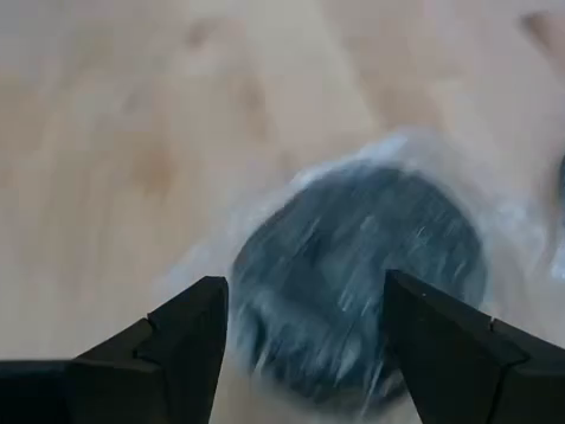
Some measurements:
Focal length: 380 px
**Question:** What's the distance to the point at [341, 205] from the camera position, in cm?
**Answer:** 14.1 cm.

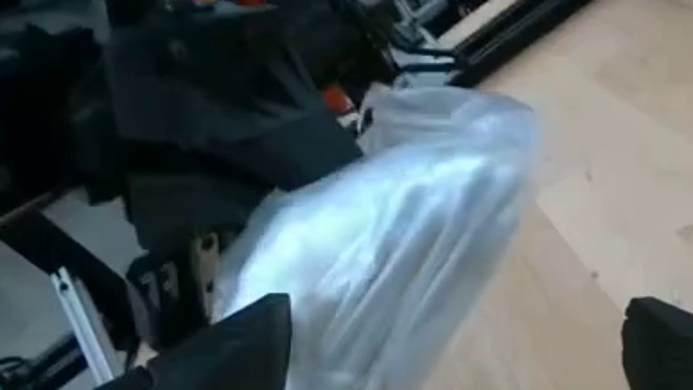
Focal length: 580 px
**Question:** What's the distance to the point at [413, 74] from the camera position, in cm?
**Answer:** 58.0 cm.

